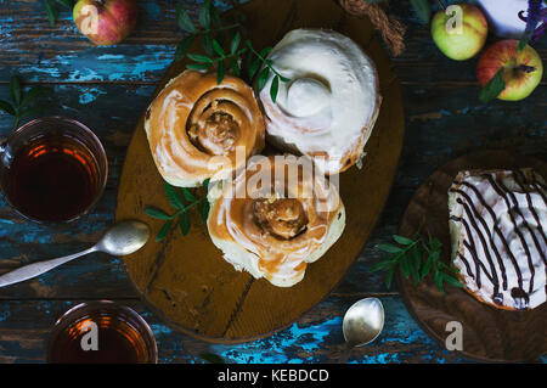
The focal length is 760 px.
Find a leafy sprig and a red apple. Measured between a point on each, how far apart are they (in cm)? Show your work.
Leafy sprig: pixel (416, 260), depth ≈ 58.3 cm
Red apple: pixel (513, 67), depth ≈ 60.7 cm
Gap in the image plane ≈ 17.2 cm
Depth gap = 60.7 - 58.3 = 2.4 cm
Distance = √(gap in the image plane² + depth gap²) = √(17.2² + 2.4²) = 17.4 cm
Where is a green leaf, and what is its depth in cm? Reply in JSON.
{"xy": [494, 86], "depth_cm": 58.7}
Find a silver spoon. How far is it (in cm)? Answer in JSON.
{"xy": [361, 325], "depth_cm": 61.7}
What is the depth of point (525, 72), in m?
0.60
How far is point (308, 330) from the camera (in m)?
0.63
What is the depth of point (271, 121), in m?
0.57
